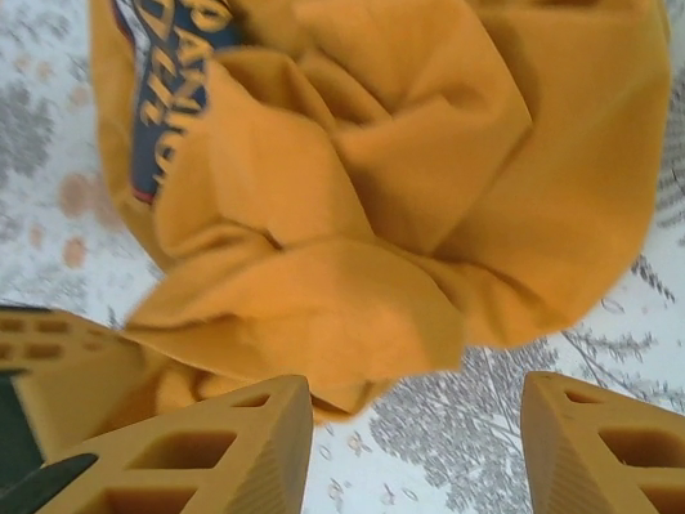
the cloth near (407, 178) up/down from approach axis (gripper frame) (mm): 8 up
